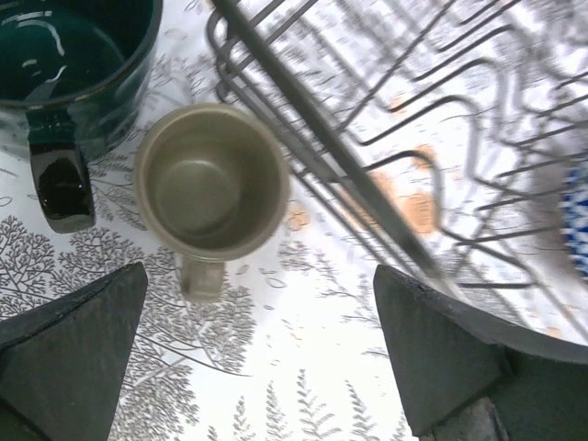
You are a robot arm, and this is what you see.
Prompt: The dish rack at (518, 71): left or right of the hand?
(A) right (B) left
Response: A

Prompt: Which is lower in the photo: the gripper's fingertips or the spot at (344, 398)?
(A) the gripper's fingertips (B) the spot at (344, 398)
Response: B

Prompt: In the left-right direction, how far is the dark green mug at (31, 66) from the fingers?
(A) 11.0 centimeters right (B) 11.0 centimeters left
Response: B

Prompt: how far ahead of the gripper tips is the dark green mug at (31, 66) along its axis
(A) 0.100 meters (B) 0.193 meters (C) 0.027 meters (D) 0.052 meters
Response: A

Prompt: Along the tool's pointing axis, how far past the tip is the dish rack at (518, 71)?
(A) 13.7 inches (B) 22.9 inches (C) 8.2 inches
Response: C

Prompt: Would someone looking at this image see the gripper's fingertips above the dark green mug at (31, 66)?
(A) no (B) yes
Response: A

